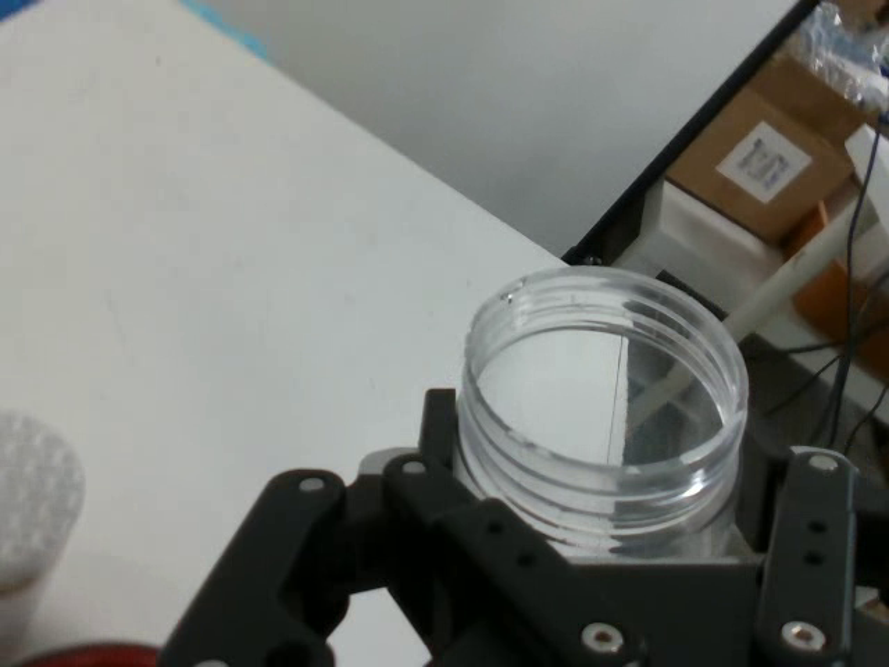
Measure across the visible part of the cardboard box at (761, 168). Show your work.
Physical size ≈ 24.2 cm
Edges: (721, 212), (833, 92)
Size in pixels = sqrt((833 - 721)^2 + (212 - 92)^2) = 164 px
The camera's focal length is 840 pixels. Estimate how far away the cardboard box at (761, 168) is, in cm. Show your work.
Depth = focal length * physical size / size in pixels = 840 * 24.2 / 164 = 124.0 cm
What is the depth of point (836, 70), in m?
1.299
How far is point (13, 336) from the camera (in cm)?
49.2
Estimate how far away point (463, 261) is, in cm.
76.9
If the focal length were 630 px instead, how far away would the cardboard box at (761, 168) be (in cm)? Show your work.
Depth = focal length * physical size / size in pixels = 630 * 24.2 / 164 = 93.0 cm
